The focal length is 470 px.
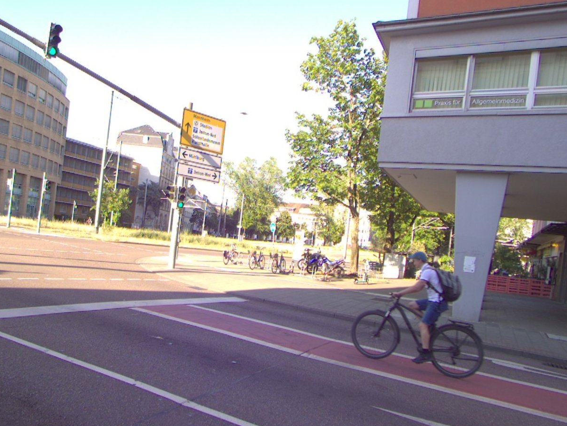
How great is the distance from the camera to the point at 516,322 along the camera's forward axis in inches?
585

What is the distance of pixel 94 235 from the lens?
105ft

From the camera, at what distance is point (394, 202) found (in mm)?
36163

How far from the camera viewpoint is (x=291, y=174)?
2607cm

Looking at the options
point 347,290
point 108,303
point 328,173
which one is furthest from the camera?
point 328,173

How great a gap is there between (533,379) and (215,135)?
13.7 meters

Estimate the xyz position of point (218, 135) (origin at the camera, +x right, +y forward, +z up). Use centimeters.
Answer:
(-265, 1861, 297)

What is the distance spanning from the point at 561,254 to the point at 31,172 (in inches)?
2833

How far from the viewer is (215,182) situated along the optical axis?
18.6 meters

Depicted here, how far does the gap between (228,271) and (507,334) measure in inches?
461

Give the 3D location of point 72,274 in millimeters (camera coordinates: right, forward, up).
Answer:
(-5590, 11691, -1558)

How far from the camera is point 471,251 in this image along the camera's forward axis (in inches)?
545

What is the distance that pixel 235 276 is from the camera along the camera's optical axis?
1842 cm

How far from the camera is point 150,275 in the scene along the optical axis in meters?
14.9

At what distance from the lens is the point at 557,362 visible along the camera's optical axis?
33.1 feet

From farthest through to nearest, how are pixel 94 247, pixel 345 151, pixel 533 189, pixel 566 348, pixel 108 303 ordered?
pixel 345 151, pixel 94 247, pixel 533 189, pixel 566 348, pixel 108 303

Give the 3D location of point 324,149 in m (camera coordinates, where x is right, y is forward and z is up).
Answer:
(2.19, 26.99, 3.39)

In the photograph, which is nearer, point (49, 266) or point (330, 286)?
point (49, 266)

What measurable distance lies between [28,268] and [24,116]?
69210 mm

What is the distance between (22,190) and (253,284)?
6899 centimetres

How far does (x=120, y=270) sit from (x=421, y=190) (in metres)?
11.5

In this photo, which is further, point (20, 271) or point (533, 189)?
point (533, 189)

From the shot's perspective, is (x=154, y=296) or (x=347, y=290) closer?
(x=154, y=296)
